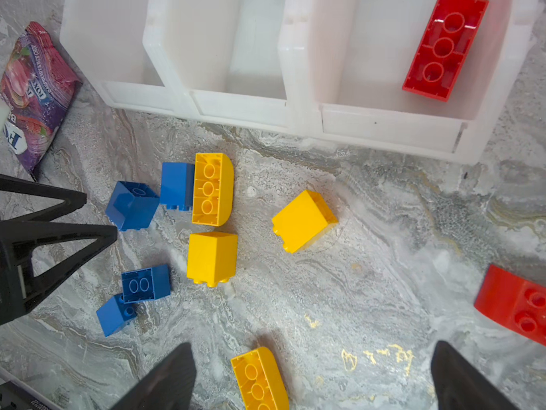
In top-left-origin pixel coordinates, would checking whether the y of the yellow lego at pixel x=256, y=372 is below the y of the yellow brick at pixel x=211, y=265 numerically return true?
no
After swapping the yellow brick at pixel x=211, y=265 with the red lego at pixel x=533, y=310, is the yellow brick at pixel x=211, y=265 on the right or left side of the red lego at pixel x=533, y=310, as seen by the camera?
right
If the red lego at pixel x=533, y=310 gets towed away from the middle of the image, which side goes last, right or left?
left
